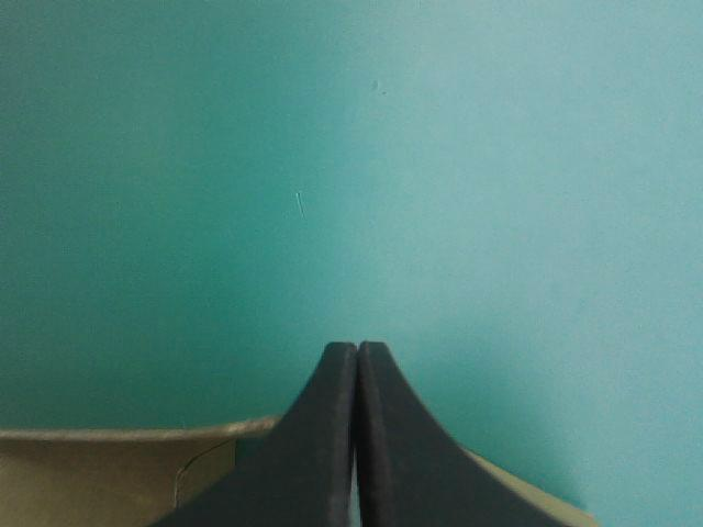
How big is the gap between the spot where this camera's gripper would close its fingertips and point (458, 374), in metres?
0.204

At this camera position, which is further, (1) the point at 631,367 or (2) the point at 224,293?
(2) the point at 224,293

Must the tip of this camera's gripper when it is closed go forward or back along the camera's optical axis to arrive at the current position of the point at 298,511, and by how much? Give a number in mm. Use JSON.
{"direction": "back", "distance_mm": 61}

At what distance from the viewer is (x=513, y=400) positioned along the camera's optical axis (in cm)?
30.2

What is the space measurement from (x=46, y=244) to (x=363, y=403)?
0.371 m

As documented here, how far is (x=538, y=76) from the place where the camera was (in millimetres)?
344

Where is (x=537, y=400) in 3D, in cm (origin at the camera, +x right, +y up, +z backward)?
(10.3, -8.9, -30.0)

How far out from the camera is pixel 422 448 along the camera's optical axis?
7.8cm

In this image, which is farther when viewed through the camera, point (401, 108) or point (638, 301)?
point (401, 108)

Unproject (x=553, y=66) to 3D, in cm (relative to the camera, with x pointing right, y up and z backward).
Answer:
(12.7, 10.8, -34.4)

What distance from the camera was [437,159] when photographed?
0.346m

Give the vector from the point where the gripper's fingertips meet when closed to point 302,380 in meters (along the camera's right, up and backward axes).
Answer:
(-0.030, -0.055, -0.208)

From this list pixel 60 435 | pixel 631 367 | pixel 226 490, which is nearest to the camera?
pixel 226 490

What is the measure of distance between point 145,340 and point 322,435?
310mm

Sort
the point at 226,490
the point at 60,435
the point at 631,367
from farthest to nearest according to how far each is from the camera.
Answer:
1. the point at 60,435
2. the point at 631,367
3. the point at 226,490

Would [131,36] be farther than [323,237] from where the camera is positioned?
Yes

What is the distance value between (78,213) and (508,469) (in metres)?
0.330

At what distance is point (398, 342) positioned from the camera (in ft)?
1.062

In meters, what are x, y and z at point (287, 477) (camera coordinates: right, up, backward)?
(-0.008, -0.031, -0.070)

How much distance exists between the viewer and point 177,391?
346 mm

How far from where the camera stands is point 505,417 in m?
0.301

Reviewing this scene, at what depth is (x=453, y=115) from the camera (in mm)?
351

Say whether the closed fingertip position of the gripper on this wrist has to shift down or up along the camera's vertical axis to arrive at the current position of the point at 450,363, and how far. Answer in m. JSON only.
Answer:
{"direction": "down", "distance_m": 0.041}

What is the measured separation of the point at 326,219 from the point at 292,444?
0.911 feet

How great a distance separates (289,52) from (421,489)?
14.38 inches

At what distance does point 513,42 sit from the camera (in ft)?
1.158
